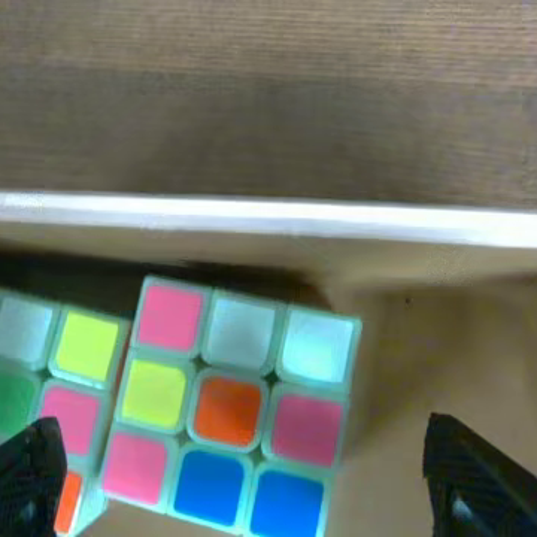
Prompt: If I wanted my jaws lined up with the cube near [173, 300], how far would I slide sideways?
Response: 0.015 metres to the left

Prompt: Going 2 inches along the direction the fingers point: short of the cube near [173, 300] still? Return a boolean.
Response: false

